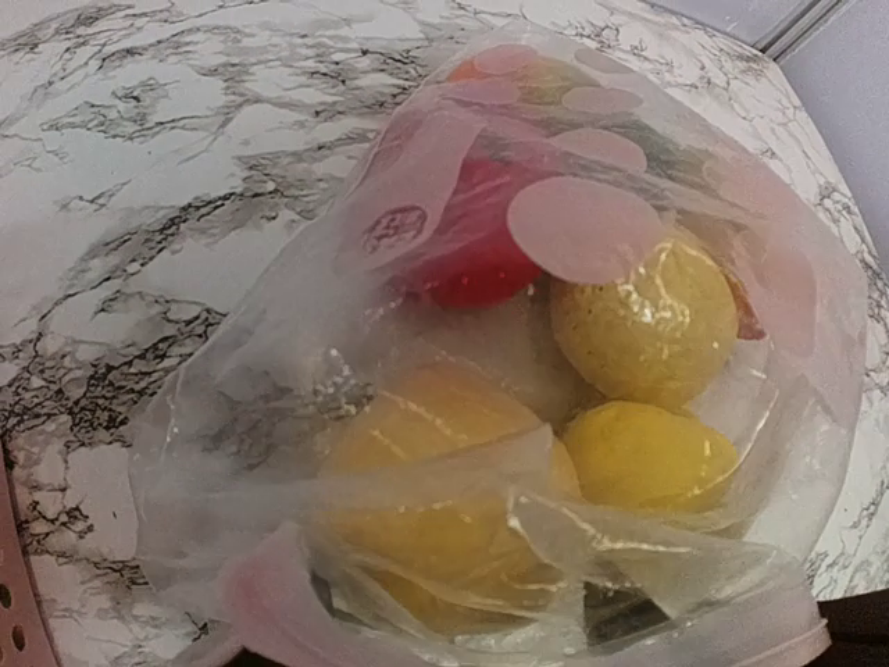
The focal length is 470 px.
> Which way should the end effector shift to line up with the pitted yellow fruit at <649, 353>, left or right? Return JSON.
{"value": "right"}
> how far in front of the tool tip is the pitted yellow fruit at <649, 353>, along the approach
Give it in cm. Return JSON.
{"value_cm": 7.5}
